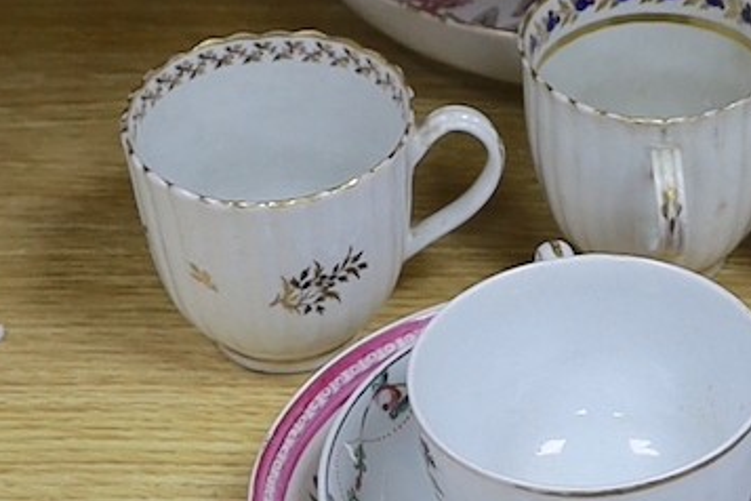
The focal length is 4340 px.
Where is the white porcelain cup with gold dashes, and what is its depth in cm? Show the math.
Pixel: (289, 190)
Edge pixels: (146, 226), (493, 133)
Apparent span = √((493 − 146)² + (226 − 133)²) = 359 px
True span ≈ 9.1 cm
Distance = focal length × true span ÷ apparent span = 4340 × 9.1 ÷ 359 = 110.0 cm
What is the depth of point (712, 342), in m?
1.064
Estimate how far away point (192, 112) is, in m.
1.118
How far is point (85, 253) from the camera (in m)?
1.129
